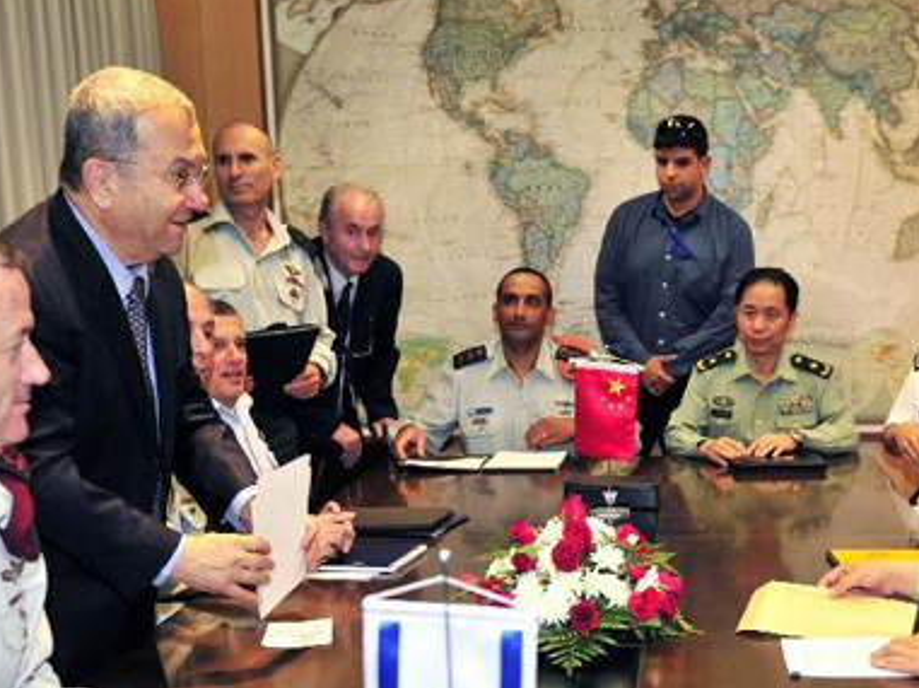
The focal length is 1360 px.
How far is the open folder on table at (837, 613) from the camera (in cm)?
253.5
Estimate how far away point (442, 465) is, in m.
4.312
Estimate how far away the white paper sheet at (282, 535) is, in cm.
244.5
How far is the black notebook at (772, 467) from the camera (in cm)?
421.5
